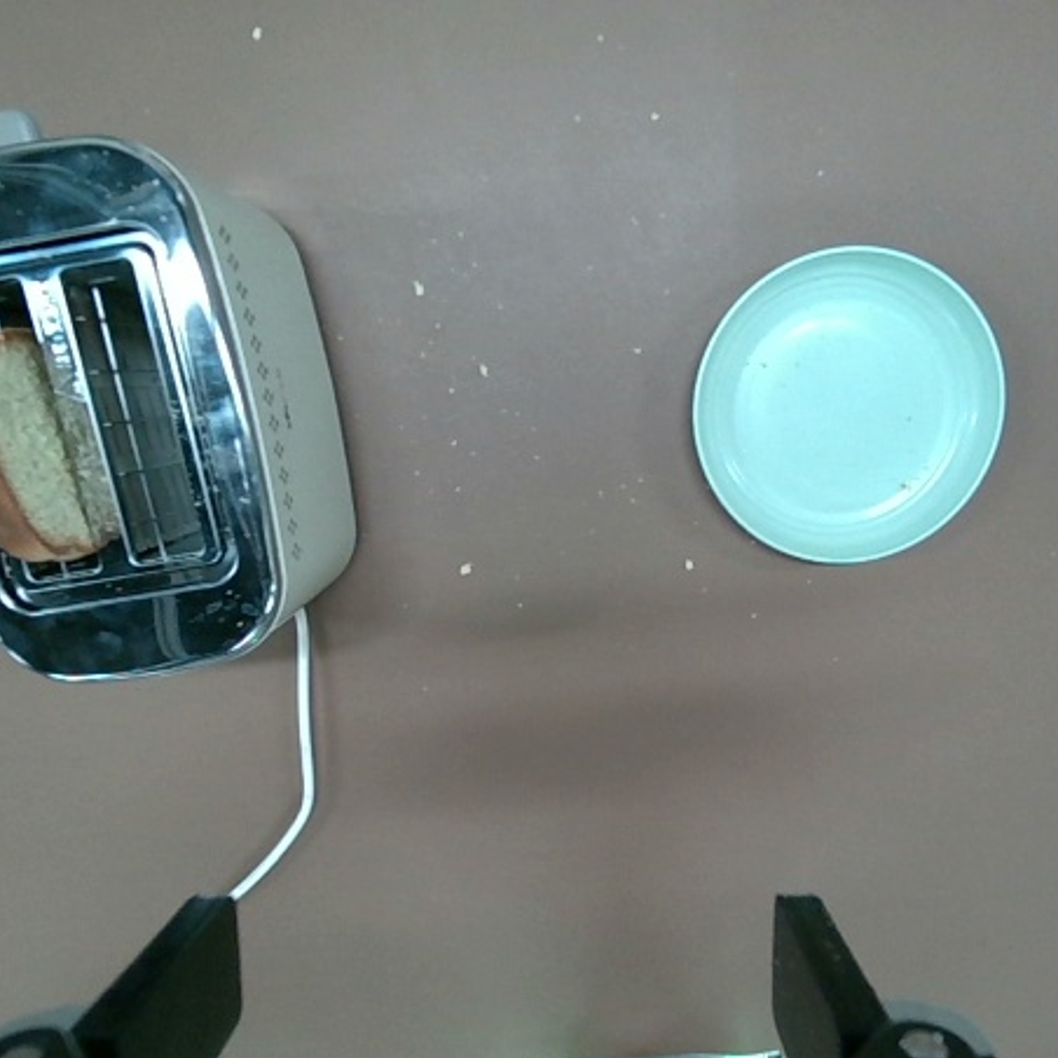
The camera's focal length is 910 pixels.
Query: Which object is smaller, the blue plate located at 853,387 or the slice, in terms of real physical size?
Result: The slice.
Query: which way does the blue plate located at 853,387 need to move to get to the slice? left or right?
Result: Left.
Query: With the blue plate located at 853,387 as the destination, does the slice travel closer to the camera or farther from the camera?
Result: Farther.
